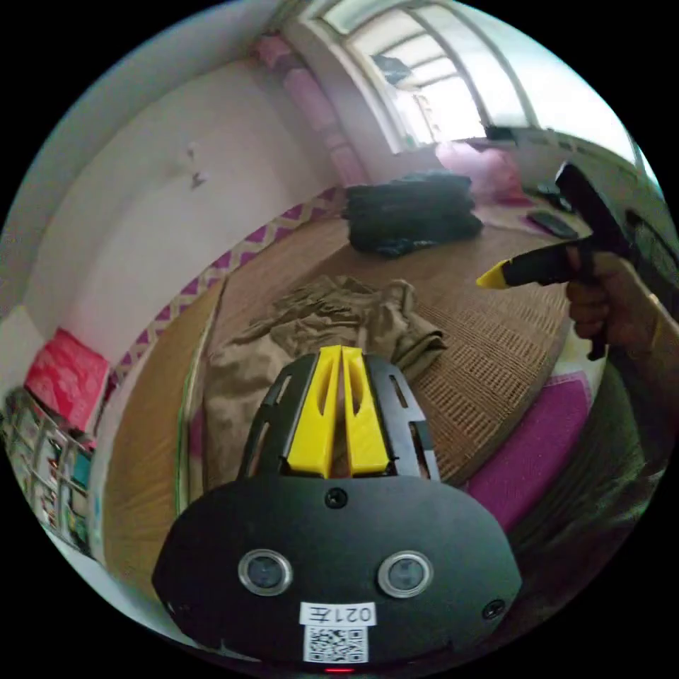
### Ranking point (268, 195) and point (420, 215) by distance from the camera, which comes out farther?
Point (268, 195), I'd say.

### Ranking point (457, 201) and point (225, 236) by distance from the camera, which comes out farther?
Point (225, 236), I'd say.

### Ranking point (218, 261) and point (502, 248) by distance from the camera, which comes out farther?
Point (218, 261), I'd say.

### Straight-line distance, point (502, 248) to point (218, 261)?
It's about 1.931 meters.

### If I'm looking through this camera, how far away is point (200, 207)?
I'd say 1.147 meters.

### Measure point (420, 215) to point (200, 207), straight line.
1.760 meters

